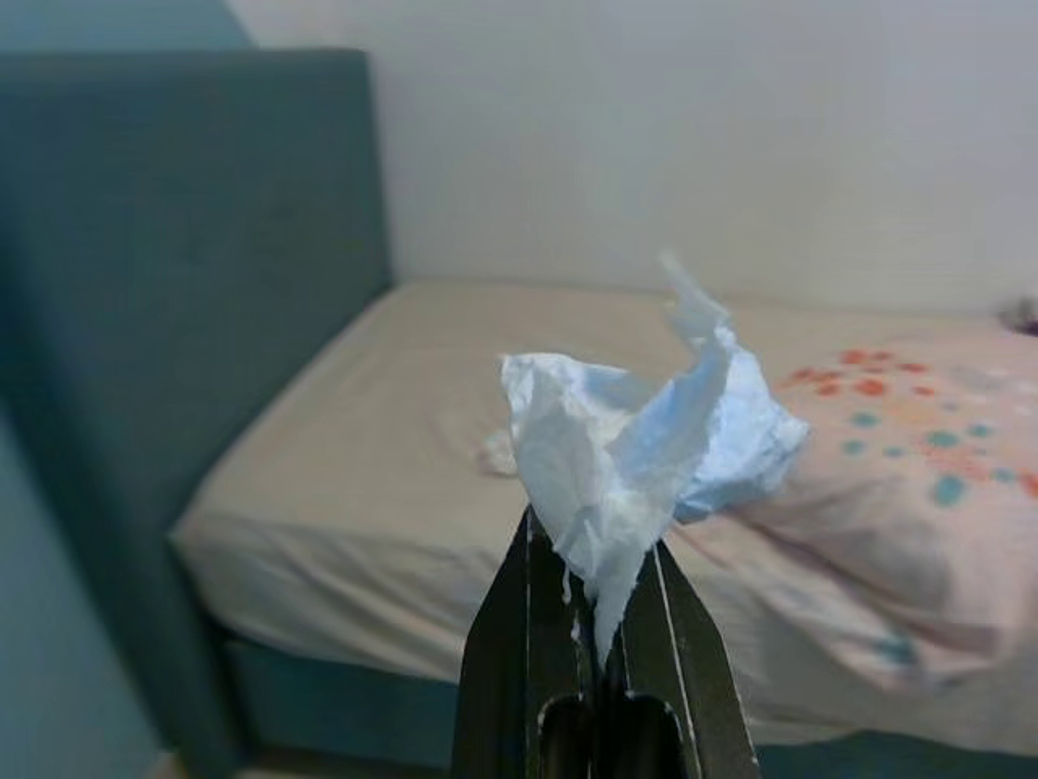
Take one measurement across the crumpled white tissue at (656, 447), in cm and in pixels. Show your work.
Actual size ~ 3.5 cm
Edge pixels: (539, 518), (764, 382)
Size in the image = sqrt((764 - 539)**2 + (518 - 382)**2) = 263 px
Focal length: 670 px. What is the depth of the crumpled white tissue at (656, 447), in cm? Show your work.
Distance = focal length * actual size / size in the image = 670 * 3.5 / 263 = 8.9 cm
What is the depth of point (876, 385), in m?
0.748
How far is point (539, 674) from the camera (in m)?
0.069
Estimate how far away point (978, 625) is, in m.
0.545
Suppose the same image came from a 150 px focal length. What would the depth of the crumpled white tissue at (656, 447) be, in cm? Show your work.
Distance = focal length * actual size / size in the image = 150 * 3.5 / 263 = 2.0 cm
